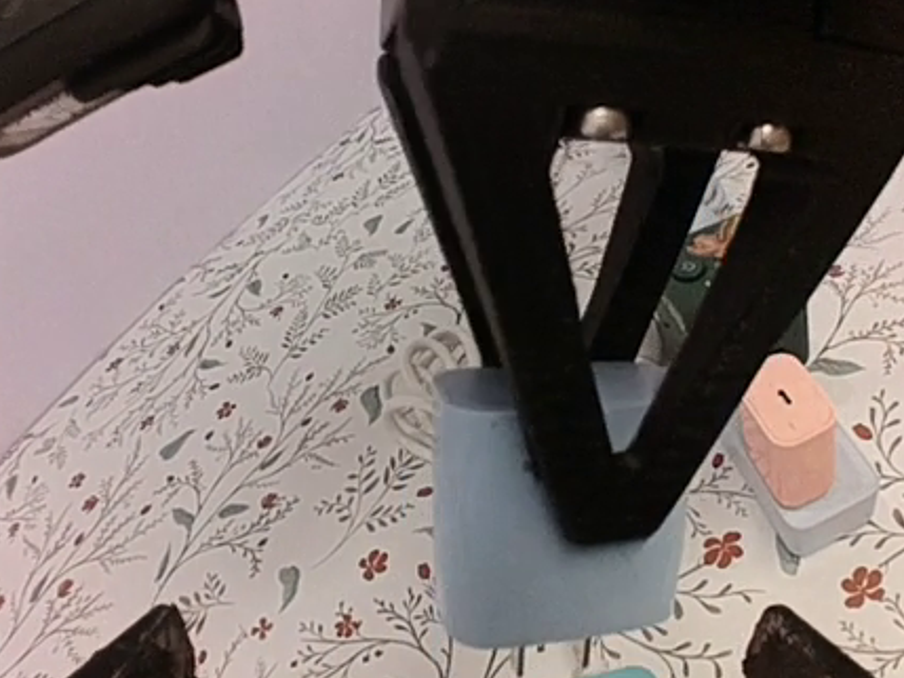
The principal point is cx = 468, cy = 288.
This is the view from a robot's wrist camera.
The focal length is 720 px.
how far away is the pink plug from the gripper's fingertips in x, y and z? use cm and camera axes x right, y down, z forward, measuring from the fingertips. (11.4, -1.0, 14.7)
